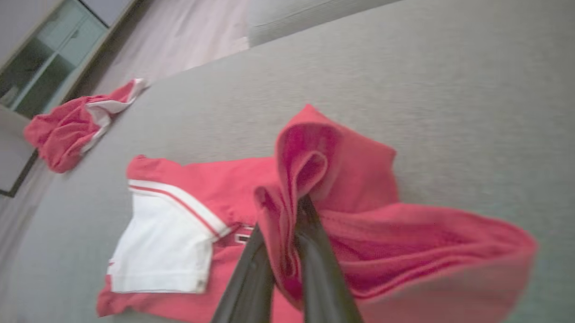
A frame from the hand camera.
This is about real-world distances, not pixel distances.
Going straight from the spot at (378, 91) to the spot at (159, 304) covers 29cm.
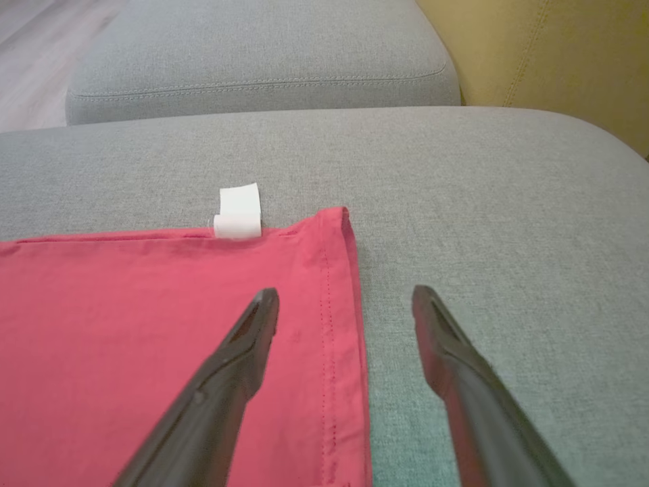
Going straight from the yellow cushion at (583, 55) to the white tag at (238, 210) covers 43cm.
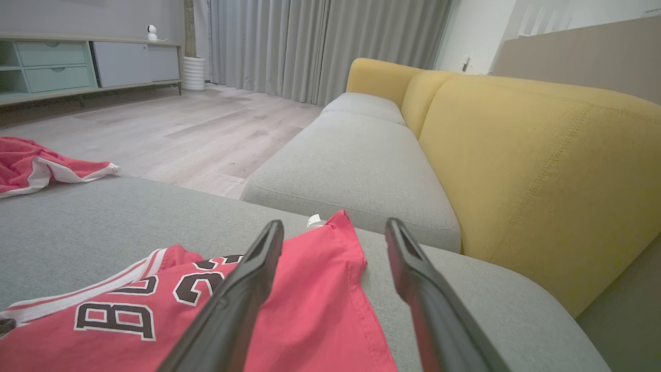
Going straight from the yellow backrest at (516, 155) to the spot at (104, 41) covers 261cm.
